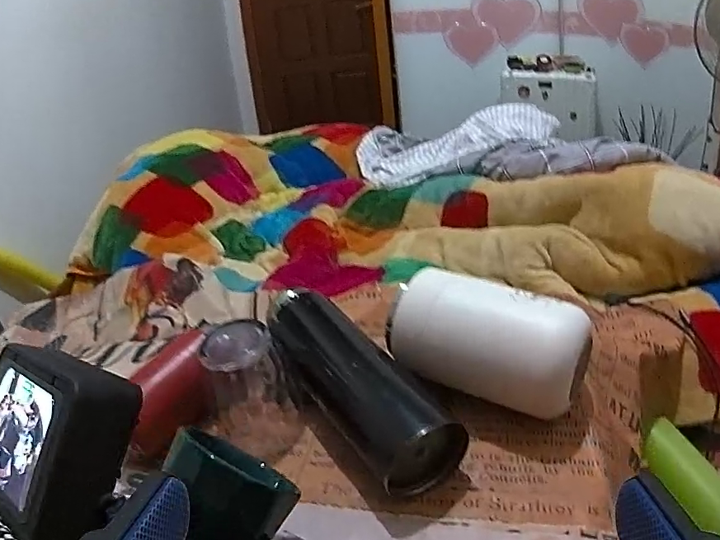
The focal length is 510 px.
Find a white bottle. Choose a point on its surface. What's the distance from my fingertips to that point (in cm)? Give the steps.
Where the fingertips would meet: at (401, 477), depth ≈ 12.9 cm
White bottle: at (511, 347), depth ≈ 32.4 cm
Ahead = object depth - fingertip depth = 32.4 - 12.9 = 19.5 cm
Right of the fingertips ≈ 7.3 cm
Down from the fingertips ≈ -3.0 cm
Total distance = √(ahead² + right² + down²) = √(19.5² + 7.3² + (-3.0)²) = 21.0 cm
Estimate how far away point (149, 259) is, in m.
0.736
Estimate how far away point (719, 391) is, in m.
0.495
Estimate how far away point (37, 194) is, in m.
1.334
